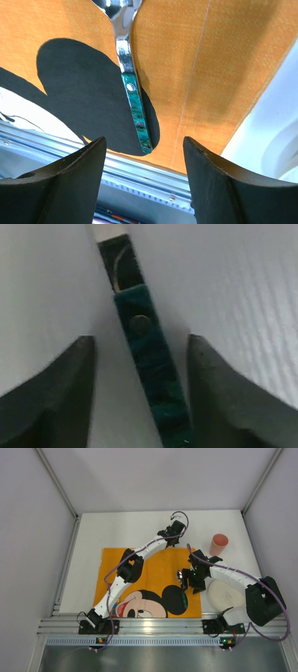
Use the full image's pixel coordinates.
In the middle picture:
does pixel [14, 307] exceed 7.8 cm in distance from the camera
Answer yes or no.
yes
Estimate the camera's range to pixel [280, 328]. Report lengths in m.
0.148 m
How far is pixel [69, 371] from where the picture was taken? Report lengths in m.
0.109 m
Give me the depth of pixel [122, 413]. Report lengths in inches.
5.9 in
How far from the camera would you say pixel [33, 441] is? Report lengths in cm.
7.1 cm
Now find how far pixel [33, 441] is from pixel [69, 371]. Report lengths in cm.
3.9 cm
